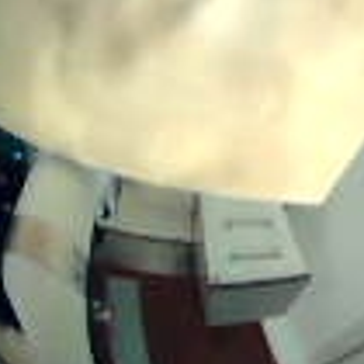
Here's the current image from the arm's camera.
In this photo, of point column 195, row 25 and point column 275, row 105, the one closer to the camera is point column 195, row 25.
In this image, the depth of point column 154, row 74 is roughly 240 millimetres.
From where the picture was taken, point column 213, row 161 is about 307 millimetres away.
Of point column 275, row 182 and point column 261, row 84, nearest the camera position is point column 261, row 84.
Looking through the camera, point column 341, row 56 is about 198 millimetres away.
